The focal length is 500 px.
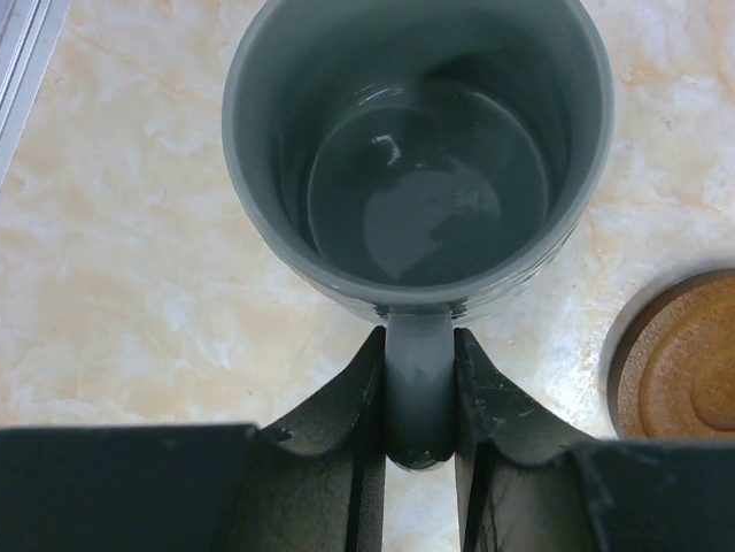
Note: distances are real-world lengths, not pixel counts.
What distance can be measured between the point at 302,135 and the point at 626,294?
158 mm

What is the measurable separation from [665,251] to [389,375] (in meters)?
0.162

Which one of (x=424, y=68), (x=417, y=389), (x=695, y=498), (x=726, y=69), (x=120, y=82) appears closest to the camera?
(x=695, y=498)

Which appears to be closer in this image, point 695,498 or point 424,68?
point 695,498

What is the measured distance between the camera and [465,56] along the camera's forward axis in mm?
141

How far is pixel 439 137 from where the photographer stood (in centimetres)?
15.5

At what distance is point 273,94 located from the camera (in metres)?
0.129

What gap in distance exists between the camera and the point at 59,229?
0.780ft

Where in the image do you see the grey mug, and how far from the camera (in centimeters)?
(422, 197), 15.7 centimeters

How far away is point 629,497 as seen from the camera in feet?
0.112

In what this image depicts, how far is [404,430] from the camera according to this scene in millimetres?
111

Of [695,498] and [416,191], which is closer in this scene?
[695,498]

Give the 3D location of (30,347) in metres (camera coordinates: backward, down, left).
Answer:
(-0.250, 0.034, 0.157)

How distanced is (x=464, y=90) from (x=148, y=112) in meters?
0.144

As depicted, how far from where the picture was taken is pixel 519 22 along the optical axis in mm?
120

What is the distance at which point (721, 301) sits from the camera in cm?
19.7

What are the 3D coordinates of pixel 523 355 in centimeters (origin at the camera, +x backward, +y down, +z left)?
(-22.3, 3.7, -7.2)

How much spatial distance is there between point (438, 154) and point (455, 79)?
0.023 metres
